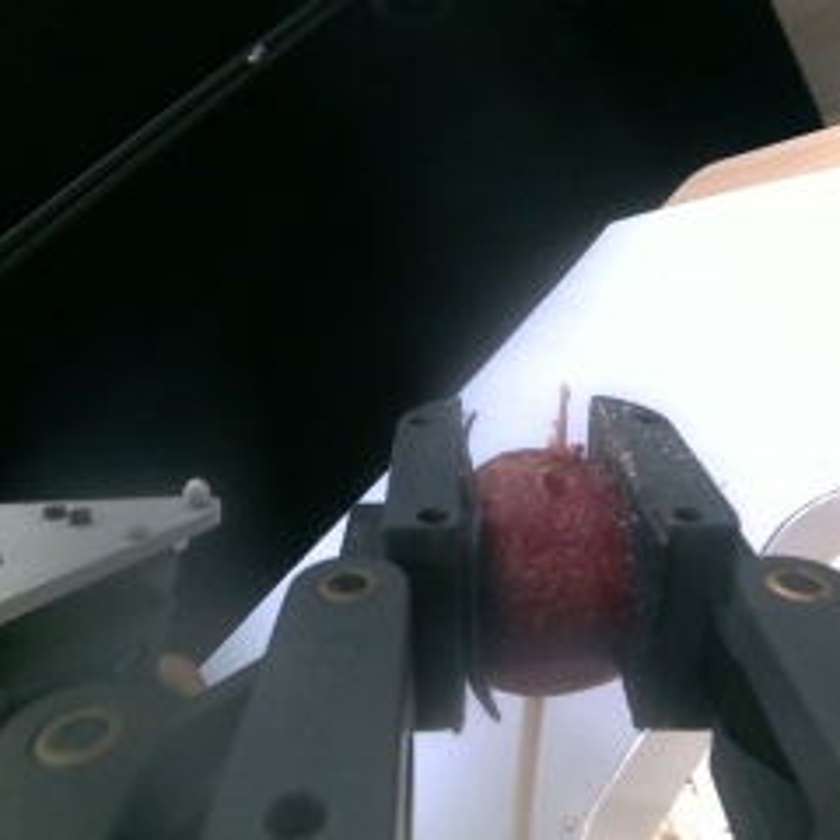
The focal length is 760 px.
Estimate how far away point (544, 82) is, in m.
1.429
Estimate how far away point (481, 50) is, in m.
1.371
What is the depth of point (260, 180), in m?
1.212
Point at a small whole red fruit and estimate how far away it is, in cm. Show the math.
Pixel: (554, 537)
Edges: (483, 545), (623, 539)
Apparent size = sqrt((623 - 483)^2 + (545 - 539)^2) = 140 px
Actual size: about 1.6 cm
Depth = focal length * actual size / apparent size = 760 * 1.6 / 140 = 8.7 cm
